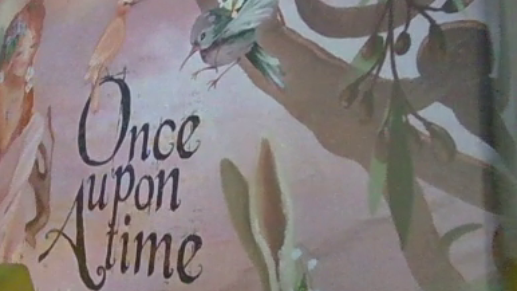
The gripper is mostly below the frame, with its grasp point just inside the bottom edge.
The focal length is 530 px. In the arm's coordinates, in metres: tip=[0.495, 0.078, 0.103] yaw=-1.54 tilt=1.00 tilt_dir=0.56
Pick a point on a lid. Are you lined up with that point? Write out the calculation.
Lid: at (280, 170)
Going straight down, the gripper lands at: (288, 288)
Error right in the image: about 0.000 m
Error up in the image: about 0.022 m
Image right, in the arm's axes = (cos(yaw), sin(yaw)) = (cos(-1.54), sin(-1.54)) = (0.031, -1.000)
Image up, in the arm's axes = (-sin(yaw), cos(yaw)) = (1.000, 0.031)
Move = error right * image right + error up * image up = 0.000 * (0.031, -1.000) + 0.022 * (1.000, 0.031) = (0.022, 0.001) m
Goal = tip + move = (0.495, 0.078) + (0.022, 0.001) = (0.517, 0.079) m
Distance to move = sqrt(0.022^2 + 0.001^2) = 0.022 m
Lined up (within 0.02 m)? 0.022 >= 0.02, so no
